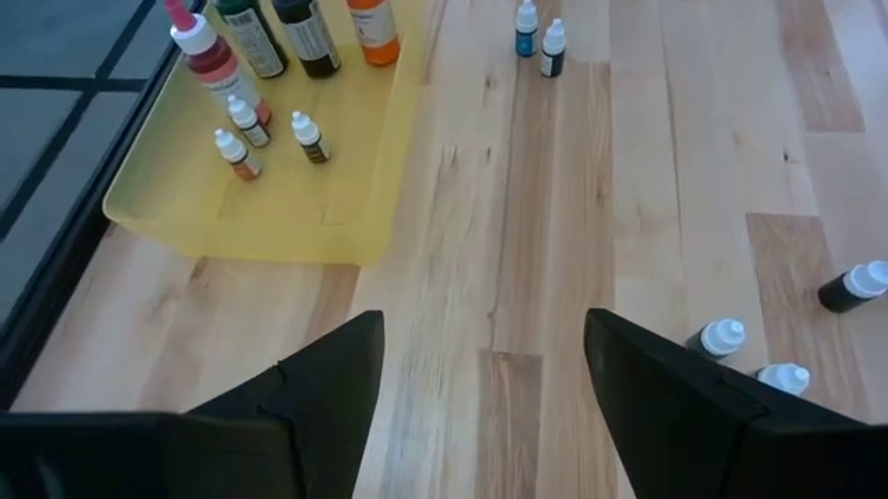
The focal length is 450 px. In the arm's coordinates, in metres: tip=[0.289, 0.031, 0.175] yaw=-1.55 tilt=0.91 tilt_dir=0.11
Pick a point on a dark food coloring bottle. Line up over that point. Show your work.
Dark food coloring bottle: pixel (858, 286)
Going straight down, the gripper lands at: (502, 448)
Gap right in the image ≈ 0.203 m
Gap up in the image ≈ 0.075 m
Image right, in the arm's axes = (cos(yaw), sin(yaw)) = (cos(-1.55), sin(-1.55)) = (0.021, -1.000)
Image up, in the arm's axes = (-sin(yaw), cos(yaw)) = (1.000, 0.021)
Move = gap right * image right + gap up * image up = 0.203 * (0.021, -1.000) + 0.075 * (1.000, 0.021) = (0.079, -0.201) m
Goal = tip + move = (0.289, 0.031) + (0.079, -0.201) = (0.368, -0.170) m
Length of the move = sqrt(0.079^2 + (-0.201)^2) = 0.216 m
Already lined up (within 0.02 m)? 0.216 >= 0.02, so no
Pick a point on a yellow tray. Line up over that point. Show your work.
Yellow tray: pixel (310, 214)
Going straight down, the gripper lands at: (502, 448)
Gap right in the image ≈ -0.138 m
Gap up in the image ≈ 0.169 m
Image right, in the arm's axes = (cos(yaw), sin(yaw)) = (cos(-1.55), sin(-1.55)) = (0.021, -1.000)
Image up, in the arm's axes = (-sin(yaw), cos(yaw)) = (1.000, 0.021)
Move = gap right * image right + gap up * image up = -0.138 * (0.021, -1.000) + 0.169 * (1.000, 0.021) = (0.166, 0.142) m
Goal = tip + move = (0.289, 0.031) + (0.166, 0.142) = (0.455, 0.173) m
Length of the move = sqrt(0.166^2 + 0.142^2) = 0.218 m
Already lined up (within 0.02 m)? 0.218 >= 0.02, so no
